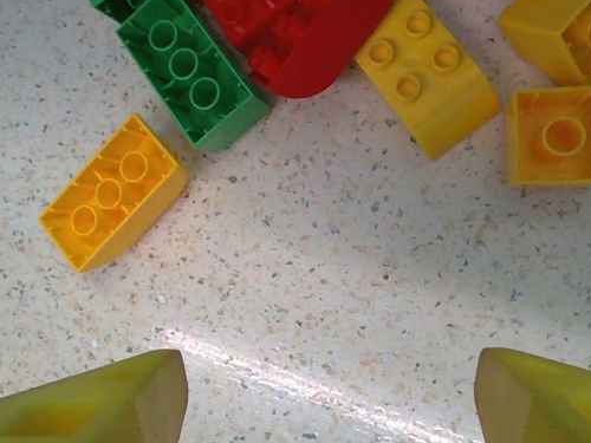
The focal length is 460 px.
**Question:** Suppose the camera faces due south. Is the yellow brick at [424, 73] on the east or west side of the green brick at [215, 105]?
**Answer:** west

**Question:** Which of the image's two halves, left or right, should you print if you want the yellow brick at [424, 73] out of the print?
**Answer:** left

